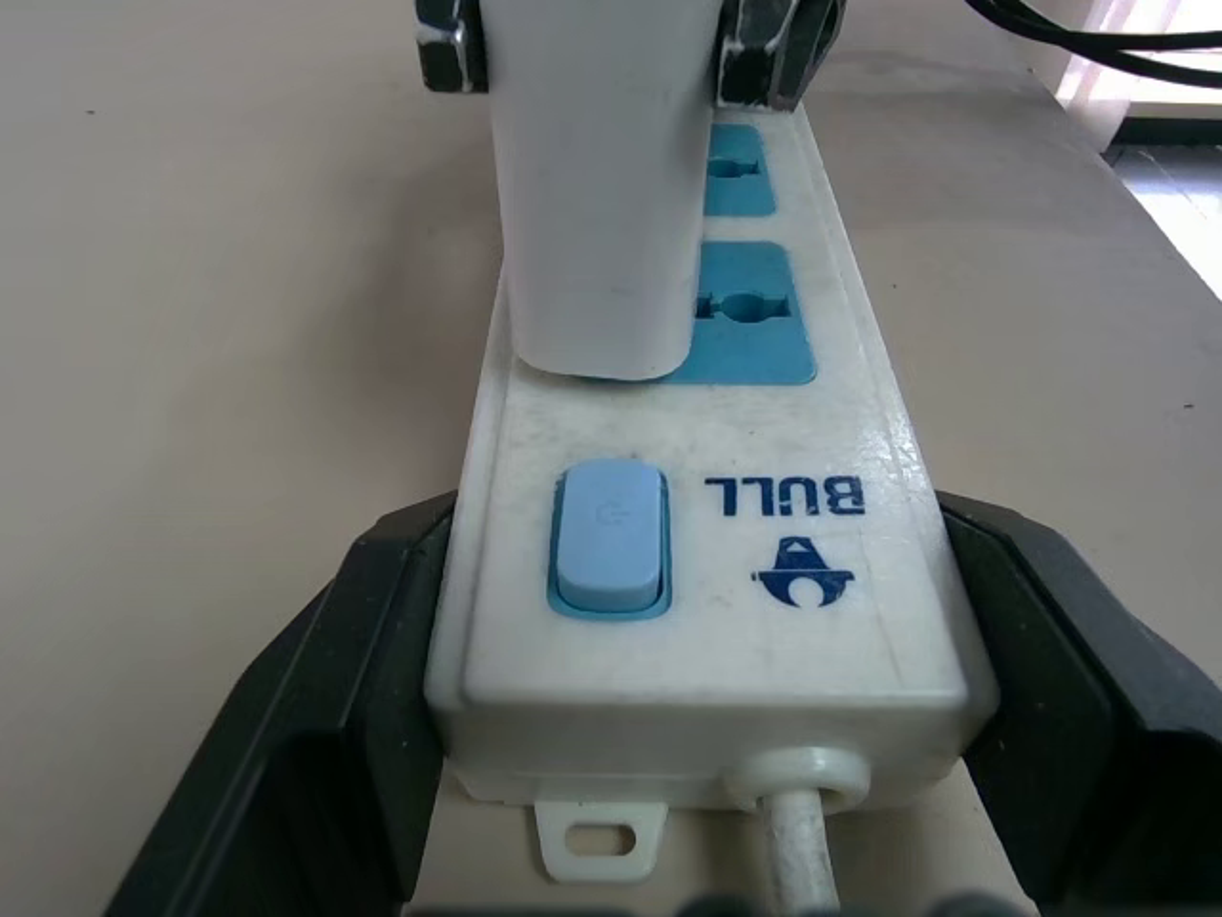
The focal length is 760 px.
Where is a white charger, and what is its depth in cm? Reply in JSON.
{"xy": [592, 191], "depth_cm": 8.2}
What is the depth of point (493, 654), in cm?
7.7
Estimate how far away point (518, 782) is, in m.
0.09
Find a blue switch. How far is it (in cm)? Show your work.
Pixel: (608, 535)
Opposite edges: (550, 538), (669, 538)
Size in the image = 669 − 550 = 119 px
Real size ≈ 1.3 cm
Depth = focal length × real size ÷ size in the image = 760 × 1.3 ÷ 119 = 8.3 cm
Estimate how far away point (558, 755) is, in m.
0.08
